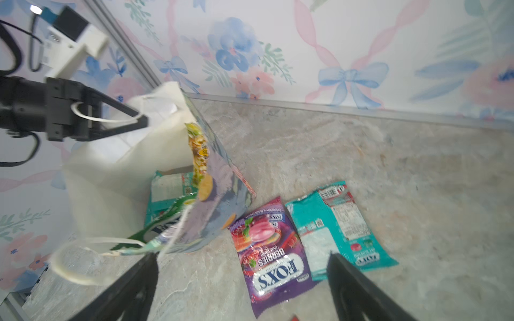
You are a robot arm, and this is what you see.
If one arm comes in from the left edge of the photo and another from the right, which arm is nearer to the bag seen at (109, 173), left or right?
Left.
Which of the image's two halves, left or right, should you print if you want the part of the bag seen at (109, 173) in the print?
Left.
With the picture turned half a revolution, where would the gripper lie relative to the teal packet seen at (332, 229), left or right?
Right.
